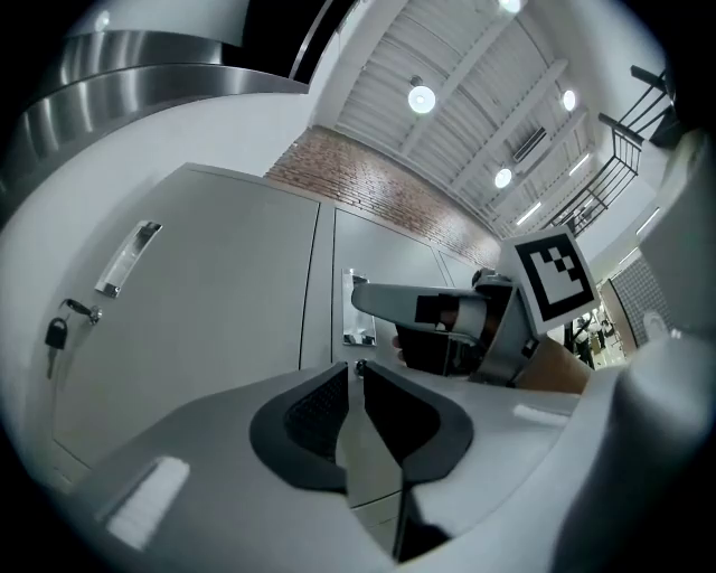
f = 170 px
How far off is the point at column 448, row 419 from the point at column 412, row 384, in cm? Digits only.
2.8
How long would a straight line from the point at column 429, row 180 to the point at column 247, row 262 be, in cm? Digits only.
466.6
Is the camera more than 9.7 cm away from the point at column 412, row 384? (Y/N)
N
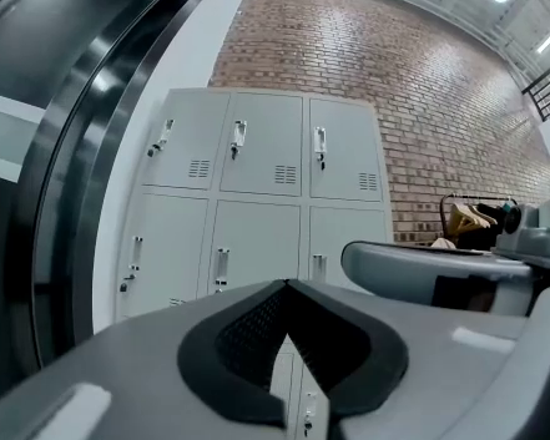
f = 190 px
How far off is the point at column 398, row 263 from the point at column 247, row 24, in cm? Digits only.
224.7
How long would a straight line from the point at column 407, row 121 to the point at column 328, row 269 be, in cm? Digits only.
135.1
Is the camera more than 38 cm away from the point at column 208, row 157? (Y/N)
Y
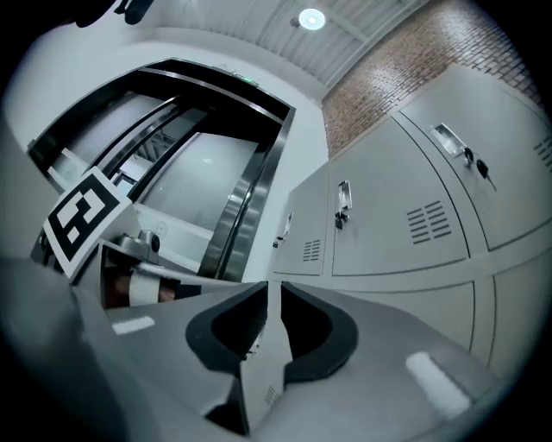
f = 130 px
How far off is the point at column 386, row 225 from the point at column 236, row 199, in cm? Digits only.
78.2
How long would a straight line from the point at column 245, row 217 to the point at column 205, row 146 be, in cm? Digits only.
73.6
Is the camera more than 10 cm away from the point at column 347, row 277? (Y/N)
Y
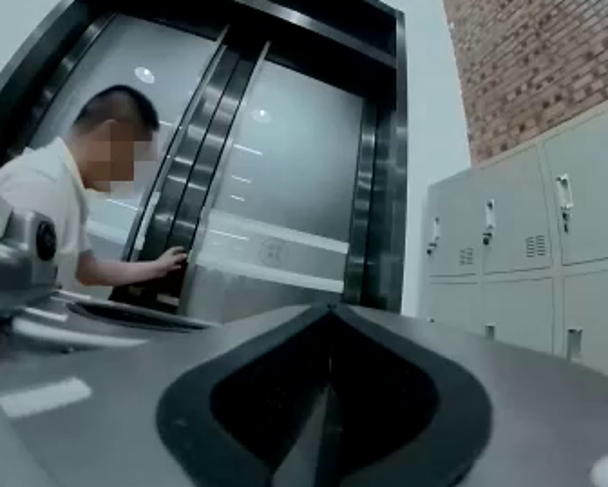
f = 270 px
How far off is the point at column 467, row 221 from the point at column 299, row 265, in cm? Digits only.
74.0
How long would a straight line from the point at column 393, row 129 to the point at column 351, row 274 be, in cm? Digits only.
77.1
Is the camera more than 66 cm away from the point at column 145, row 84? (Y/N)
Y
